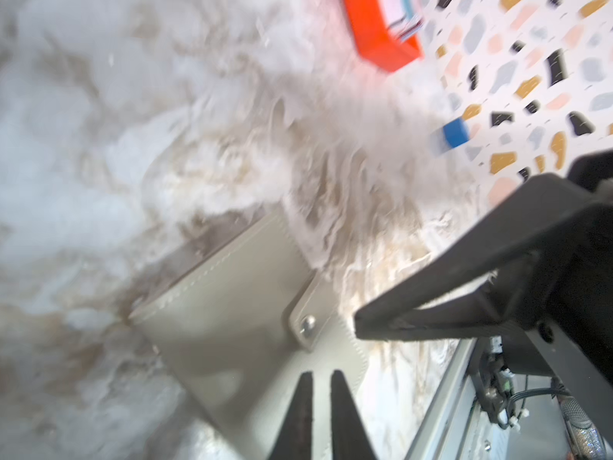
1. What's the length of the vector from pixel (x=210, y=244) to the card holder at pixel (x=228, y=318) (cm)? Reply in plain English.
Straight-line distance, pixel (x=210, y=244) to the card holder at pixel (x=228, y=318): 3.8 centimetres.
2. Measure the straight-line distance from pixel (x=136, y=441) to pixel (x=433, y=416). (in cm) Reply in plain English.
The 3D distance between pixel (x=136, y=441) and pixel (x=433, y=416) comes to 22.7 centimetres.
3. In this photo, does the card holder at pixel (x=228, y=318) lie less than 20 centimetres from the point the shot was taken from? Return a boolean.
True
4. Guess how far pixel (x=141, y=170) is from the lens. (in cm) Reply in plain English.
The photo places pixel (x=141, y=170) at a depth of 11.9 centimetres.
